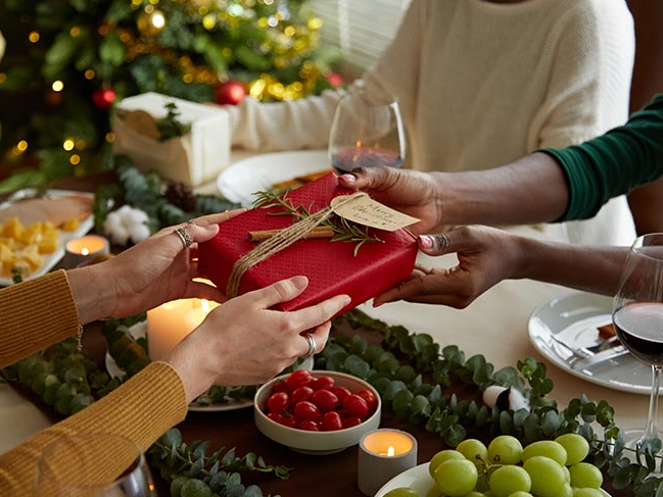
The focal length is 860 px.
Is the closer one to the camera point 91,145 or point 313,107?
point 313,107

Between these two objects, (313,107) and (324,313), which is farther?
(313,107)

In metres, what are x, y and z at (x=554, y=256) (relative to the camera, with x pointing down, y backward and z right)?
(0.01, -1.41, 0.37)

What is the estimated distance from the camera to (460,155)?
241 cm

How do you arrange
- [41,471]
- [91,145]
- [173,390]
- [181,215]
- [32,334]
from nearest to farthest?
1. [41,471]
2. [173,390]
3. [32,334]
4. [181,215]
5. [91,145]

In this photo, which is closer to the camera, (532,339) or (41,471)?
(41,471)

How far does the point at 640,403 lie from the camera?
1.26m

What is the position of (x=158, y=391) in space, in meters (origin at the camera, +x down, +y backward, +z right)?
(0.16, -0.95, -0.19)

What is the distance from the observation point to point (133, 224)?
1751mm

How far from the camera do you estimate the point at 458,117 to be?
2387mm

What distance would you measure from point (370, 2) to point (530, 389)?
3052mm

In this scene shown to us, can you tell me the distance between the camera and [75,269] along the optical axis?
1.24 metres

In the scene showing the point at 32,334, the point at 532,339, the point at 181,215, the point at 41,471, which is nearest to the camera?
the point at 41,471

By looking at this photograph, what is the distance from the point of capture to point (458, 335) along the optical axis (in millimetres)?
1446

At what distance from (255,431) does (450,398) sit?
282 millimetres

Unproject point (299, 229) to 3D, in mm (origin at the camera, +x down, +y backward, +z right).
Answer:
(-26, -1139, -42)

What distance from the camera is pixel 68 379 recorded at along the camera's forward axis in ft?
4.04

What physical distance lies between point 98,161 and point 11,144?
0.69 metres

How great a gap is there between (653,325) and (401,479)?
366mm

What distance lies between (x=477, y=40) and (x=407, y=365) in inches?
50.5

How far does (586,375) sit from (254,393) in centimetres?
50

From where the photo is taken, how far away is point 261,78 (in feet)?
11.3

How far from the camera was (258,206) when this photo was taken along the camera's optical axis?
1.22 metres
